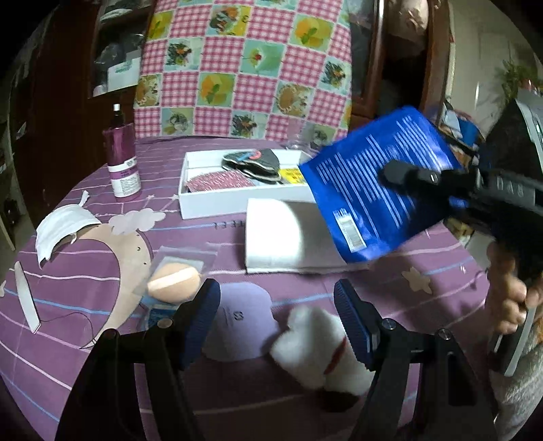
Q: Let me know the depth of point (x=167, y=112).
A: 21.7in from the camera.
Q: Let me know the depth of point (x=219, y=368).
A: 4.9in from the camera.
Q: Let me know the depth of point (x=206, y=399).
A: 4.1in from the camera.
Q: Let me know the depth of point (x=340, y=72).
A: 20.1in from the camera.
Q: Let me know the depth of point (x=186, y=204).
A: 10.1in from the camera.
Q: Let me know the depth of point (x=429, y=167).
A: 4.8in from the camera.
